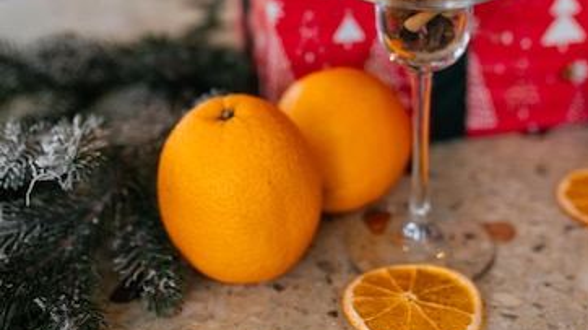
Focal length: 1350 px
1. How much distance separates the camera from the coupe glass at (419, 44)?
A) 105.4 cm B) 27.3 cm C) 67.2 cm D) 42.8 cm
C)
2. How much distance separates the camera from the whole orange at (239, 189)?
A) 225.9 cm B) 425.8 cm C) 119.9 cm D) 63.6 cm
D)
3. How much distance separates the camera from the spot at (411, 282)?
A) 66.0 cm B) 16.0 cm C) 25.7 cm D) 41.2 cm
A)
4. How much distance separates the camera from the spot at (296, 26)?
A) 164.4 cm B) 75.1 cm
B)
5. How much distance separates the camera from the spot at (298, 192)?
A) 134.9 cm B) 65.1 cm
B)
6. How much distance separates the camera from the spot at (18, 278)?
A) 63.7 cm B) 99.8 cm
A)
